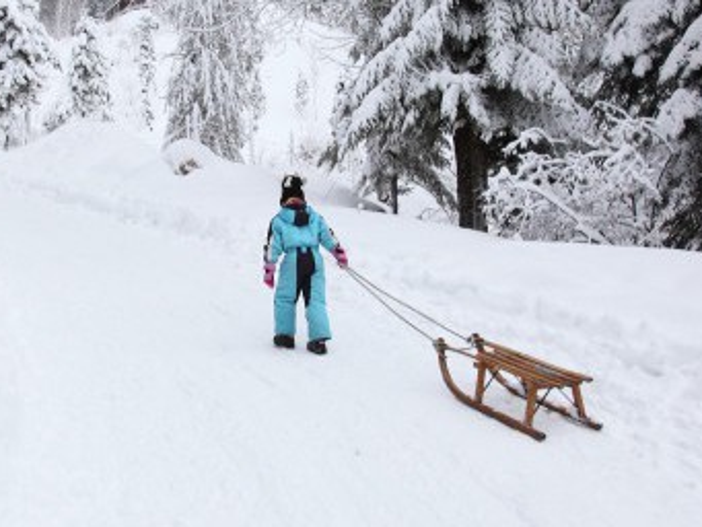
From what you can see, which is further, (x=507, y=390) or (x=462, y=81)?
(x=462, y=81)

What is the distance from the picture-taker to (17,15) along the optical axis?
3106 centimetres

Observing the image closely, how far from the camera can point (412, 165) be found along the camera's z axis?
1271 cm

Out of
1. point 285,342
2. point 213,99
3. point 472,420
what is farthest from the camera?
point 213,99

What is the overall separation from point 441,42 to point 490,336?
5.13 m

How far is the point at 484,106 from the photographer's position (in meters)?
10.8

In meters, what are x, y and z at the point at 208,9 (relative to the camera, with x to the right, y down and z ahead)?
(-2.99, -5.35, 14.71)

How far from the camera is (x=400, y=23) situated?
10.9 metres

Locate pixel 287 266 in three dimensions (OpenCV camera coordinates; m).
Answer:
(-0.57, 0.03, 6.21)

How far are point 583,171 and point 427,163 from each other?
3.22 m

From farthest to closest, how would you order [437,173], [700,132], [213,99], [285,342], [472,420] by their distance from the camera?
1. [213,99]
2. [437,173]
3. [700,132]
4. [285,342]
5. [472,420]

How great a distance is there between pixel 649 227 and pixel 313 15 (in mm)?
6059

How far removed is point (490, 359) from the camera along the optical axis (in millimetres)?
5041

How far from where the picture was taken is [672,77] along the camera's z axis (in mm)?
10065

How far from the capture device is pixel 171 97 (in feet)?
77.1

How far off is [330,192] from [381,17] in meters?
4.12

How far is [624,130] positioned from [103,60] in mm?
36399

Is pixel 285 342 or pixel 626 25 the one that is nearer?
pixel 285 342

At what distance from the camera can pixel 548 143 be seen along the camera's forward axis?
37.2ft

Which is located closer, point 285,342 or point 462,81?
point 285,342

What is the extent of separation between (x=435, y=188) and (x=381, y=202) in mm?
1468

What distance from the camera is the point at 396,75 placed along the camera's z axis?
1059 cm

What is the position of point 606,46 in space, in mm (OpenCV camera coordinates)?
(3476, -3014, 10573)
